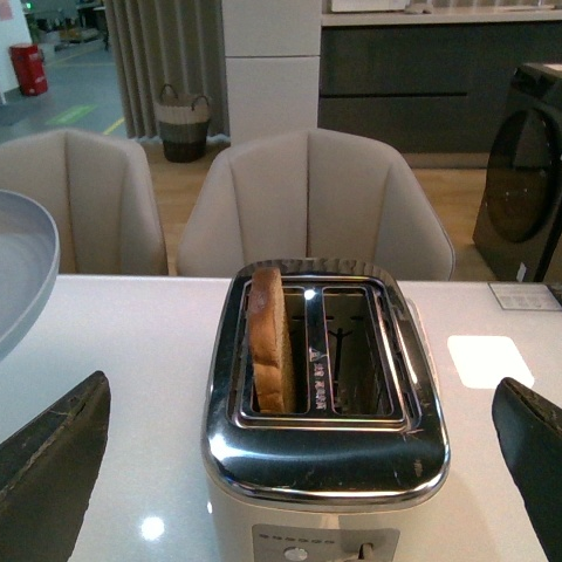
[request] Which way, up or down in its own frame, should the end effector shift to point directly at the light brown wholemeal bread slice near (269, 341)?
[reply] Move down.
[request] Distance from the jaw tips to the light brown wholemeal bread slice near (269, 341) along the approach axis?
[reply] 6.9 inches or so.
